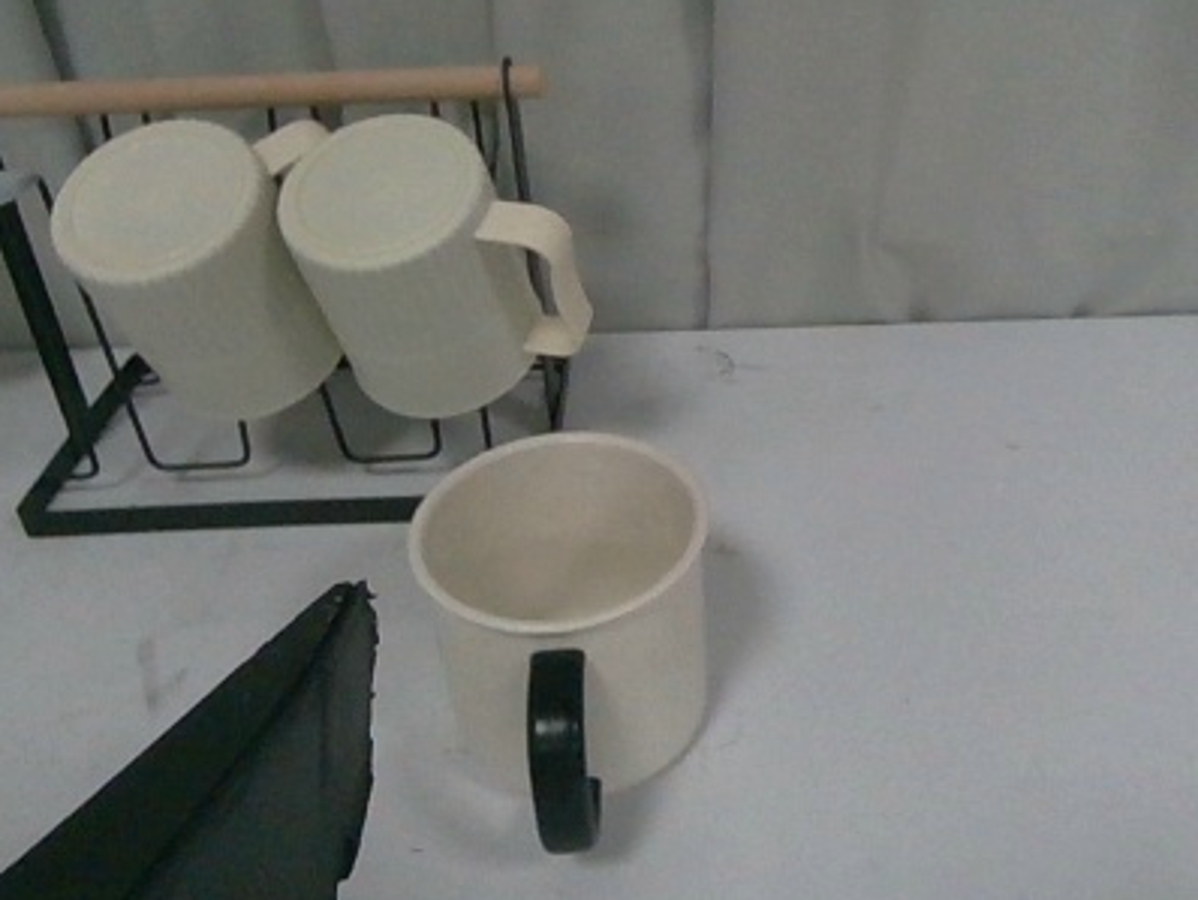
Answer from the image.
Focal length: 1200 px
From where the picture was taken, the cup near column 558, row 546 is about 0.437 m away.
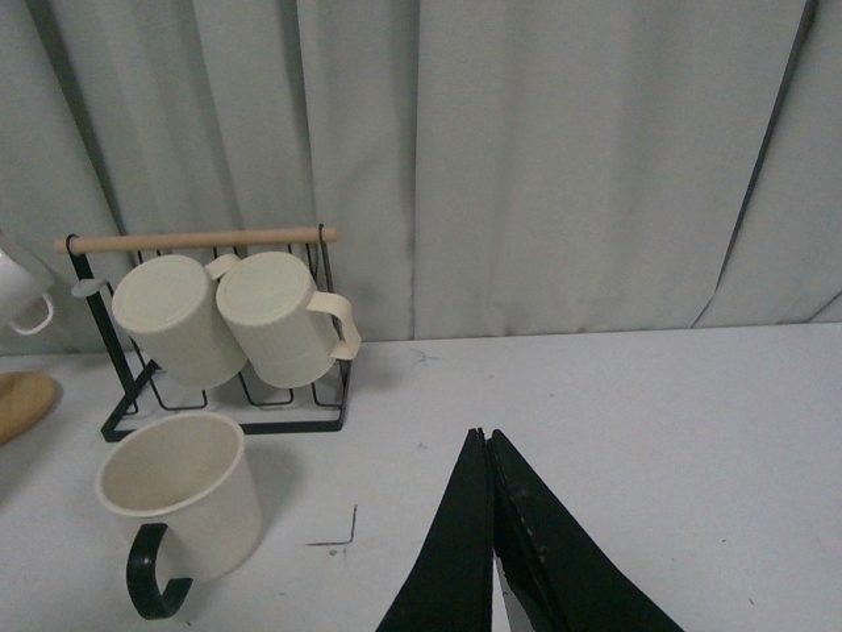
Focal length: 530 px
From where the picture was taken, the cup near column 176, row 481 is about 0.400 m away.
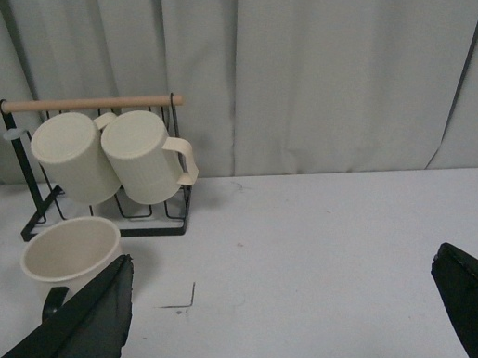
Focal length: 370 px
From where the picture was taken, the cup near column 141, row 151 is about 0.407 m away.
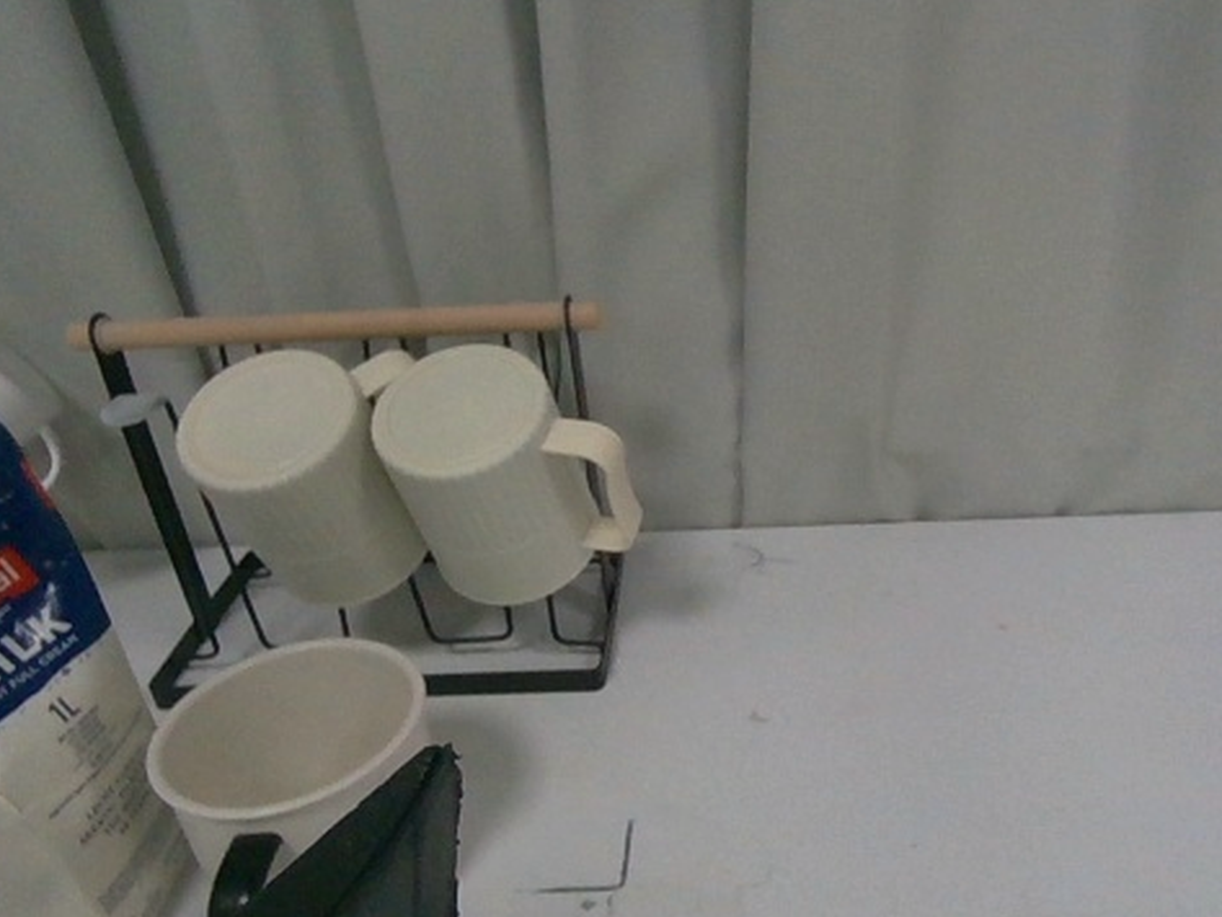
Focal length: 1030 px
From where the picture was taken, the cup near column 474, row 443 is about 0.412 m away.
